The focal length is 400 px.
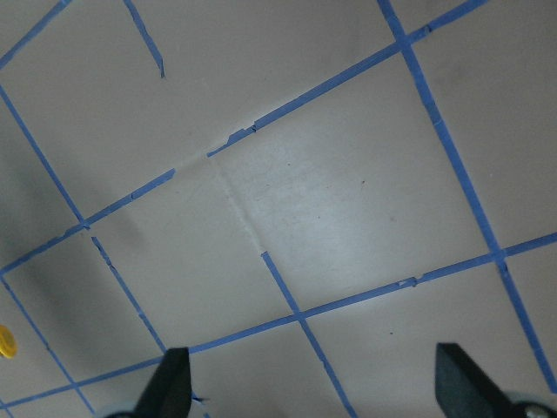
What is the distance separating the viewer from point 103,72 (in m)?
0.497

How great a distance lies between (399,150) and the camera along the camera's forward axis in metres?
0.424

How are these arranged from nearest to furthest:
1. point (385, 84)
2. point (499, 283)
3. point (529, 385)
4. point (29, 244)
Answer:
point (385, 84)
point (499, 283)
point (529, 385)
point (29, 244)

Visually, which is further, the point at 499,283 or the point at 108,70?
the point at 108,70

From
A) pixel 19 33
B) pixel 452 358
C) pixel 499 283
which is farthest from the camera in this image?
pixel 19 33

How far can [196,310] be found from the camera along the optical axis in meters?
0.587

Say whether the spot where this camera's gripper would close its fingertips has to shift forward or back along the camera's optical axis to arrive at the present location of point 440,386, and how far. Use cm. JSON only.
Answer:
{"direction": "back", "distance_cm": 2.0}

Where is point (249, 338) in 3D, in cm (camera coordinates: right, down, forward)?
(-4.4, 18.4, 57.5)

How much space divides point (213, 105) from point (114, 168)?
175 mm

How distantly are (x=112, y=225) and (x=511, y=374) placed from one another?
550 millimetres

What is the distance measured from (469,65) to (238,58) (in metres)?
0.233

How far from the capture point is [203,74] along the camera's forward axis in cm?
45.9

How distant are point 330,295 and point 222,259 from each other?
0.150m

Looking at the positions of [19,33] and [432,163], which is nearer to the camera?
[432,163]

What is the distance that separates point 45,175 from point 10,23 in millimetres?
201

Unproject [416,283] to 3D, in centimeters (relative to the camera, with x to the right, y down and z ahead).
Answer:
(15.8, 8.6, 47.1)

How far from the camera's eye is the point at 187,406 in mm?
141

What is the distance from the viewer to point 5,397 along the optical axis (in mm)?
833

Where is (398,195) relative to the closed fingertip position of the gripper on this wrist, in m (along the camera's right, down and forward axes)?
(0.116, -0.072, 0.281)

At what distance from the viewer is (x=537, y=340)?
451 mm

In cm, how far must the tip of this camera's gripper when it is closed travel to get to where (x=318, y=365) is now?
42.7

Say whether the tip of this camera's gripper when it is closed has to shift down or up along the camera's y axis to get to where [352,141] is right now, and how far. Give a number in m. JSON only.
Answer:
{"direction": "up", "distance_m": 0.130}

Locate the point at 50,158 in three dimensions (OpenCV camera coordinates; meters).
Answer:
(-0.325, -0.071, 0.571)

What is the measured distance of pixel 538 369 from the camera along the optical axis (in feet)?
1.519

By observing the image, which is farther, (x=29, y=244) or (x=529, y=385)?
(x=29, y=244)

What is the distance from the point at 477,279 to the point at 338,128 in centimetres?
22.7

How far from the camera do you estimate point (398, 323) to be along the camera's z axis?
1.627 feet
